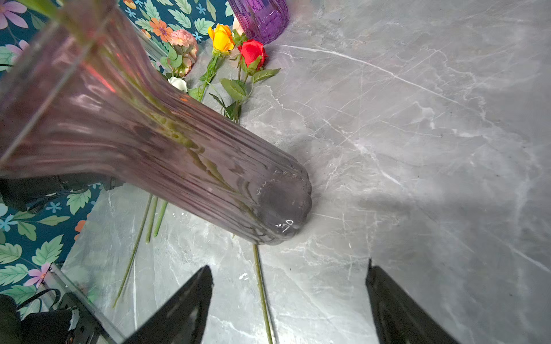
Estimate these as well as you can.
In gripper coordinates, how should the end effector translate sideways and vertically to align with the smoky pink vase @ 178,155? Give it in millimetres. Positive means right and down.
-65, -41
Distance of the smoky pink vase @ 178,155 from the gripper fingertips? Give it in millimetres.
89
